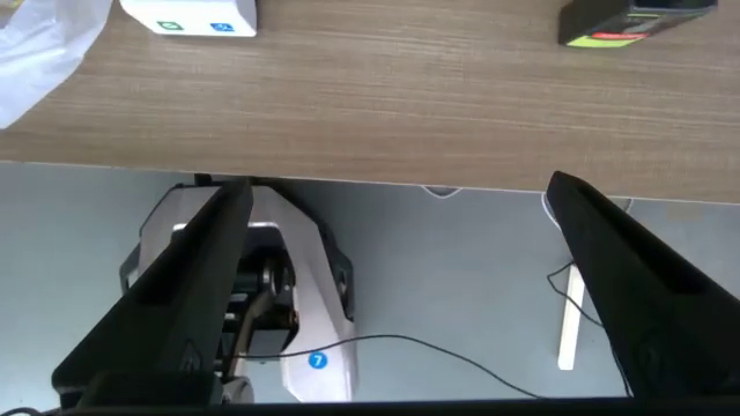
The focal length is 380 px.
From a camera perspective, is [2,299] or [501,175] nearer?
[501,175]

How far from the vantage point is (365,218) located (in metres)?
1.116

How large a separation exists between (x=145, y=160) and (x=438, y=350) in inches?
41.53

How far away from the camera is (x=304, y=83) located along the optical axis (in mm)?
333

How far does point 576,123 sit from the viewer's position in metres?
0.336

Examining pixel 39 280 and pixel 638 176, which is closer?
pixel 638 176

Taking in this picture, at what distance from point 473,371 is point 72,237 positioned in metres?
1.289

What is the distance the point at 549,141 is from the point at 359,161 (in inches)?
6.80

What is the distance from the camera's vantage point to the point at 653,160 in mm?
341

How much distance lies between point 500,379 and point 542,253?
0.426m

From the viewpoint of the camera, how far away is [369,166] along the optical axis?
0.342 m

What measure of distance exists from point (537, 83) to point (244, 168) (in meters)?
0.273

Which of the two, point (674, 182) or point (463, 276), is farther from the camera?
point (463, 276)

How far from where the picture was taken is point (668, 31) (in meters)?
0.326

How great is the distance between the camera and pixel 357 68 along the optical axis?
331mm

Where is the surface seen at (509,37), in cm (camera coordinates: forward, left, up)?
(32.6, -12.2, 14.9)

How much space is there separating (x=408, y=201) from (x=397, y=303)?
31.7 cm

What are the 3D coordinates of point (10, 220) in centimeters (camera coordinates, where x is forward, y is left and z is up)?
(109.7, 105.7, -3.6)

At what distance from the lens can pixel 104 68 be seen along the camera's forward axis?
13.17 inches

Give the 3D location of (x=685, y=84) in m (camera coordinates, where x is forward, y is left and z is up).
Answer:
(0.331, -0.280, 0.109)

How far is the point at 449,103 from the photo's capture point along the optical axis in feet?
1.096
